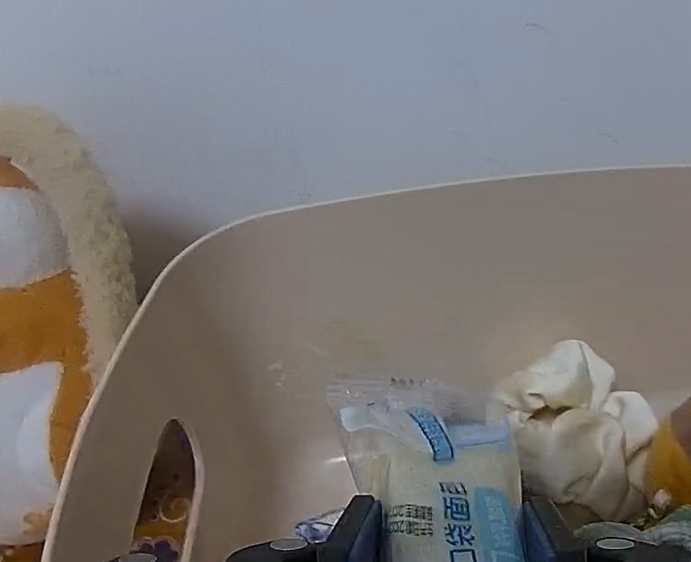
Which object lies further away from the lens, the surface at (214,100) or the surface at (40,153)?
=> The surface at (214,100).
Find the depth of the surface at (453,247). (Unit: inches)
=> 9.8 inches.
How much further away from here is the surface at (428,20) than the surface at (178,488) in inches?
=> 4.0 inches.
I want to know how far the surface at (231,185) is from the camera. (Unit: inches)
=> 14.8 inches.
Does the gap between the lens and the surface at (659,69) exceed 7 inches?
=> Yes.
What is the true 3D distance from the surface at (659,69) to the surface at (231,185) in inches?
=> 9.4 inches.
